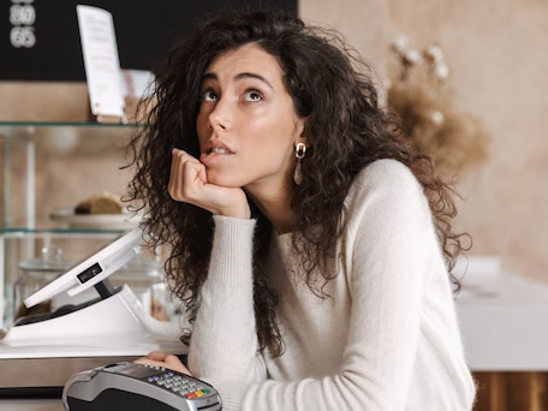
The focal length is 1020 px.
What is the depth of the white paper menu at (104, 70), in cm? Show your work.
Edge pixels: (93, 6), (111, 122)
Physical size ~ 24.5 cm
Size in the image = sqrt((111 - 93)**2 + (122 - 6)**2) = 117 px
Depth = focal length * physical size / size in the image = 1020 * 24.5 / 117 = 213.6 cm
